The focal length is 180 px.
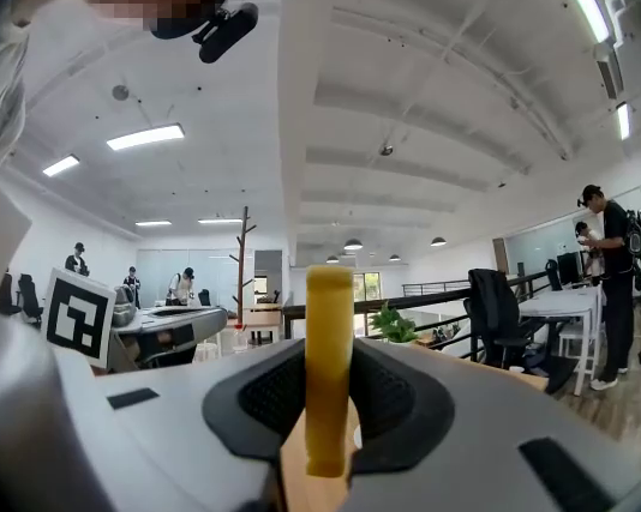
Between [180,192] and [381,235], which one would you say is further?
[381,235]

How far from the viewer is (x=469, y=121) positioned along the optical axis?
2.08m

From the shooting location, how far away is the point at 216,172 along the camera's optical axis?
3565 millimetres

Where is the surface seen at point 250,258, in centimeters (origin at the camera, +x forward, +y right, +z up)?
(552.0, -219.8, -7.9)

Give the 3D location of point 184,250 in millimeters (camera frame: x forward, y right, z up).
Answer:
(4907, -4192, 170)

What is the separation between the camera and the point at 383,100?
6.696 ft

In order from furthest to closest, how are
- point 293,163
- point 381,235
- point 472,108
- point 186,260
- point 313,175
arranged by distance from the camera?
point 381,235 > point 186,260 > point 313,175 > point 472,108 > point 293,163

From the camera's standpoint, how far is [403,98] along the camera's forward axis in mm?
1969

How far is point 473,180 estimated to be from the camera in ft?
12.69

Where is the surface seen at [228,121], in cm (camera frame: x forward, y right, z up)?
(235.9, -149.6, 214.1)

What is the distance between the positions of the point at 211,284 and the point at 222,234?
157.4cm

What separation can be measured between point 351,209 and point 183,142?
4.54 meters

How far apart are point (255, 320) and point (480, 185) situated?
6.45 meters

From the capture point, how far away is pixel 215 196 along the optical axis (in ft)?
14.78

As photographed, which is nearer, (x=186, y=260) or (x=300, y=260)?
(x=186, y=260)

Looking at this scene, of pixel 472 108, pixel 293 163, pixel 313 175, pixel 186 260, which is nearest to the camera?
pixel 293 163

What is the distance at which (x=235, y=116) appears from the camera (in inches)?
90.14

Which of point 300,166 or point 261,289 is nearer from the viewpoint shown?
point 300,166

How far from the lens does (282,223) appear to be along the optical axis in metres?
5.90

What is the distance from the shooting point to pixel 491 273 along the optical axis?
3.658 feet

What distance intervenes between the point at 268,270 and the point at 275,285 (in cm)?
55.4

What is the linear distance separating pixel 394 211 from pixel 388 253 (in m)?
2.43

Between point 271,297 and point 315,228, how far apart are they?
2.88 meters
